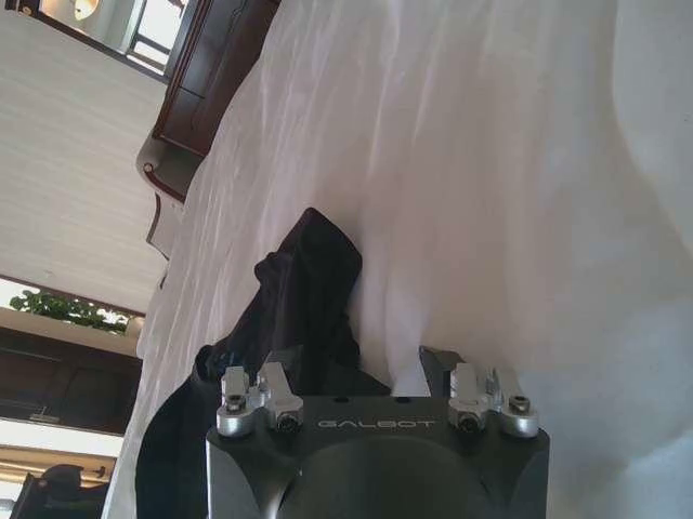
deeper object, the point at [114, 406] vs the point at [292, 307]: The point at [114, 406].
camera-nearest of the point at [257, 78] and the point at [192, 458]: The point at [192, 458].
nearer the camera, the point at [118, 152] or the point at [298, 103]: The point at [298, 103].
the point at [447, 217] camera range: 23.3 cm.
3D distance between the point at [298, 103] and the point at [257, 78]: 52.4 cm.
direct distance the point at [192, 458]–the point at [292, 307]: 23.2 cm.
